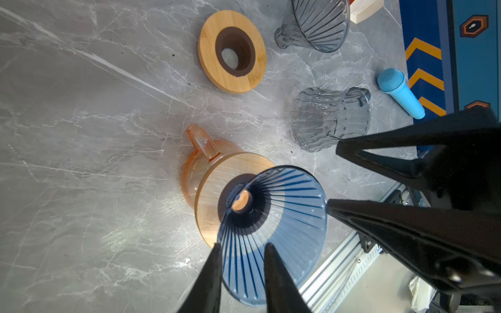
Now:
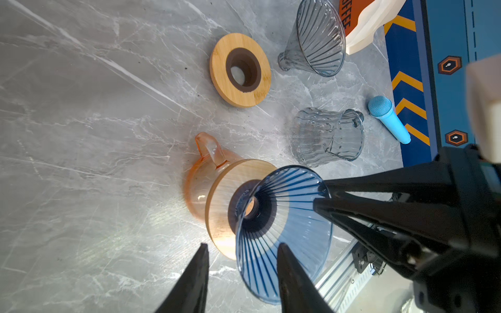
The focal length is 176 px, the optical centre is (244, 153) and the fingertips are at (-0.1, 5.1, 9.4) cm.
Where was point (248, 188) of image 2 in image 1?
[241, 182]
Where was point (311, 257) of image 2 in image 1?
[305, 252]
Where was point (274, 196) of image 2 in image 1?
[268, 194]
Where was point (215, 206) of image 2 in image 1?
[205, 199]
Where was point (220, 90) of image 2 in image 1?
[211, 77]
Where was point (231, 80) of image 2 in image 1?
[222, 65]
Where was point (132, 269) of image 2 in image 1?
[137, 261]
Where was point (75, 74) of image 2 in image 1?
[56, 71]
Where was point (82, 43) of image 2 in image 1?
[59, 37]
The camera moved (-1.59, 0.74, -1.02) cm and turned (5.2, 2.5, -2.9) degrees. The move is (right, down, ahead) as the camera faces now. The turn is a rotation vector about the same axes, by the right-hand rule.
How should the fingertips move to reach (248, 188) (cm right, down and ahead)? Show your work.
Same point in image 1: (241, 182)
Lens distortion: small
With the camera's turn undone = (241, 182) rotated by (-5.2, -2.5, 2.9) degrees = (231, 198)
Shift in x = 231 - 248 = -17 px
Pixels from centre = 231 - 244 = -13 px
Depth = (focal length * move right - pixels from centre * move ahead) / shift = (176 * (-1.59) - (-13) * (-1.02)) / (-17) = (-279.84 - 13.26) / (-17) = -293.1 / (-17) = 17.2 cm
Right of the camera ≈ 0.4 cm
Down from the camera ≈ 3.2 cm
From the fingertips = (right, down, depth) - fingertips = (0.4, 3.2, 17.2) - (-0.1, 5.1, 9.4) = (0.5, -1.9, 7.8) cm
If I closed now, would that point be between the fingertips? no
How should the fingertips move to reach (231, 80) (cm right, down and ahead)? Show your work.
Same point in image 1: (222, 65)
Lens distortion: small
With the camera's turn undone = (222, 65) rotated by (-5.2, -2.5, 2.9) degrees = (219, 83)
Shift in x = 219 - 231 = -12 px
Pixels from centre = 219 - 244 = -25 px
Depth = (focal length * move right - pixels from centre * move ahead) / shift = (176 * (-1.59) - (-25) * (-1.02)) / (-12) = (-279.84 - 25.5) / (-12) = -305.34 / (-12) = 25.4 cm
Right of the camera ≈ -1.8 cm
Down from the camera ≈ -9.8 cm
From the fingertips = (right, down, depth) - fingertips = (-1.8, -9.8, 25.4) - (-0.1, 5.1, 9.4) = (-1.7, -14.9, 16.0) cm
If I closed now, would that point be between the fingertips? no
